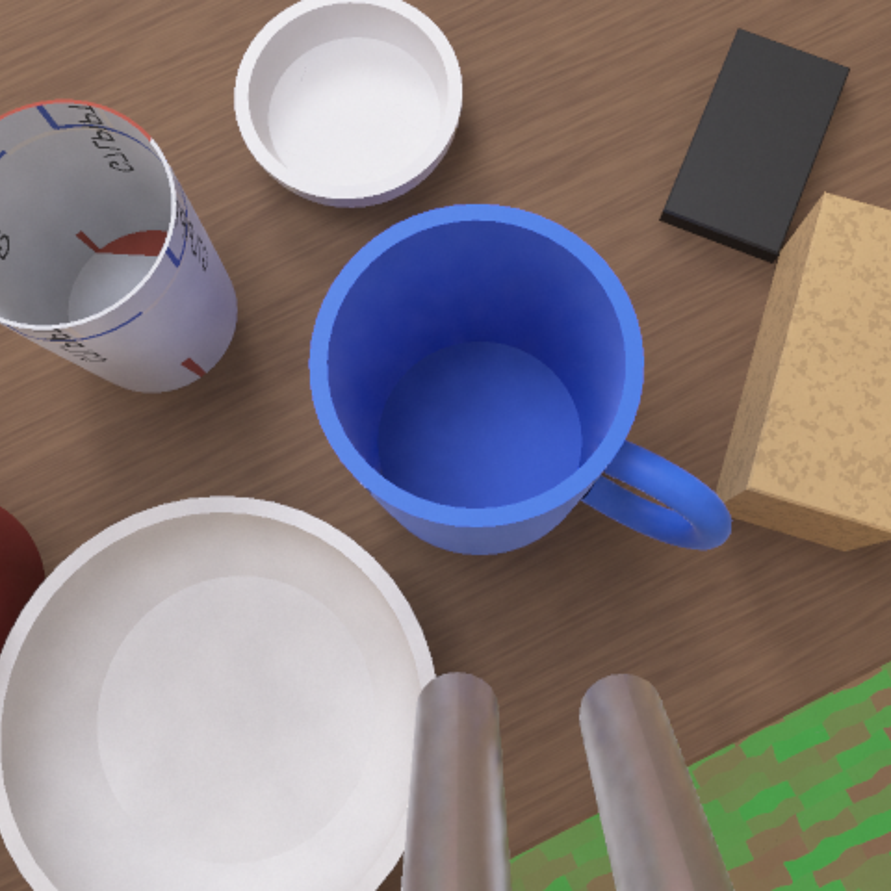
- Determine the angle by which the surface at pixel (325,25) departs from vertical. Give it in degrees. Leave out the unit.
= 16
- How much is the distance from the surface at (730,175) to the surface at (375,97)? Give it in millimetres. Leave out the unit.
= 127
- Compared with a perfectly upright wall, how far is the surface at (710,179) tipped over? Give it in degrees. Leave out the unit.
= 90
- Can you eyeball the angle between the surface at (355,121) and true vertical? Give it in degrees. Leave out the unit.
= 90
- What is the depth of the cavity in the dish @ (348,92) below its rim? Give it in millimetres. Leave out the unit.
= 15
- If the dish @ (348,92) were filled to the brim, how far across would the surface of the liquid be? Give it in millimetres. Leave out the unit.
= 68
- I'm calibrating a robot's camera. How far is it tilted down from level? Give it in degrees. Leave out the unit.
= 79
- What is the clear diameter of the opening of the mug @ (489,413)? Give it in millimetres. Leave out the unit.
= 72
